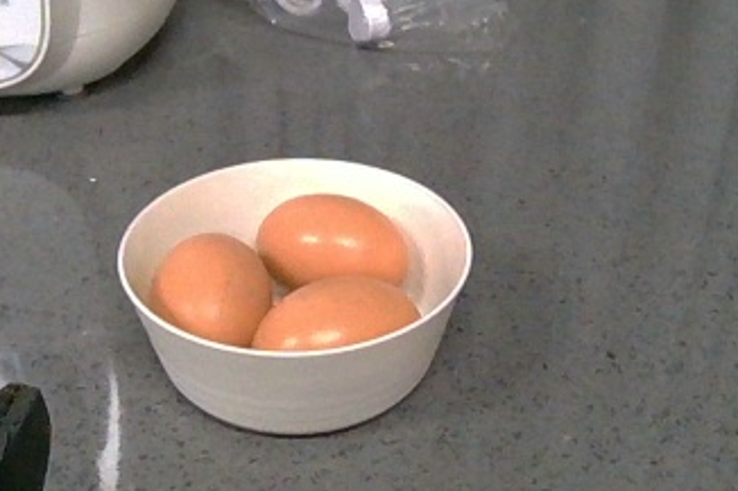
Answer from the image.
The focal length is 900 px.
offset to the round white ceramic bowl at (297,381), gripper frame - 1.6 cm to the left, 11.1 cm down, 13.3 cm forward
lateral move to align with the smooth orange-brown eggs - 0.6 cm to the left
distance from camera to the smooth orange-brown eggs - 32.4 cm
